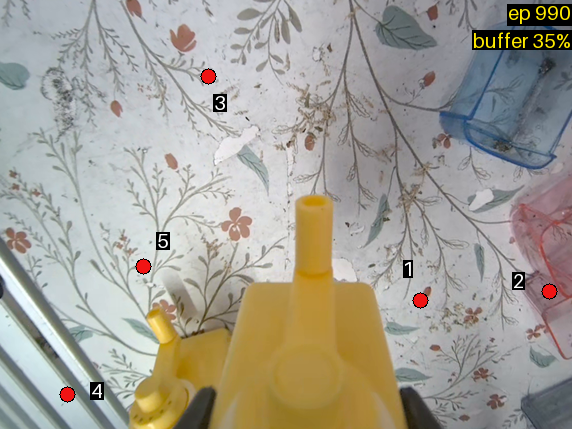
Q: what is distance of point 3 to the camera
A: Approx. 18.1 cm.
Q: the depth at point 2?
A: Approx. 23.3 cm.
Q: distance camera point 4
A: Approx. 26.8 cm.
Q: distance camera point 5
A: Approx. 22.7 cm.
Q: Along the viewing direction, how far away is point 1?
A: Approx. 23.8 cm.
